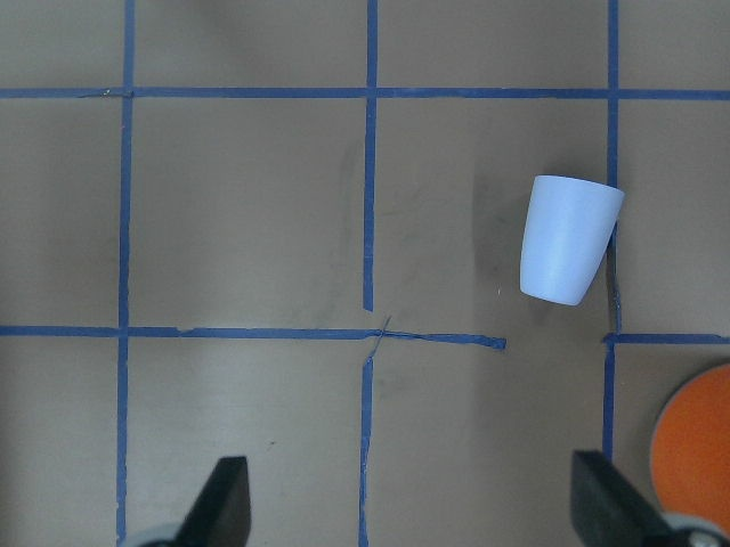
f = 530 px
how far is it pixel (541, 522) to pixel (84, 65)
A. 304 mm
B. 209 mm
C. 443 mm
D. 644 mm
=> D. 644 mm
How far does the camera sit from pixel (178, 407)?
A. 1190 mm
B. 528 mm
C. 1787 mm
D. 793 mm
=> B. 528 mm
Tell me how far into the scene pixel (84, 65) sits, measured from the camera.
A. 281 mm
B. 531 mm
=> B. 531 mm
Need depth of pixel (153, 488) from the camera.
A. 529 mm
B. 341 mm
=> A. 529 mm
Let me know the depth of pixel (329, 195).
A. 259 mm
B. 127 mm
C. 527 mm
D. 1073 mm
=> C. 527 mm
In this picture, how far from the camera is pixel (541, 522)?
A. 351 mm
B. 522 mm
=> B. 522 mm
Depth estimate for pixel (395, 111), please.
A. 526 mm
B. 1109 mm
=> A. 526 mm
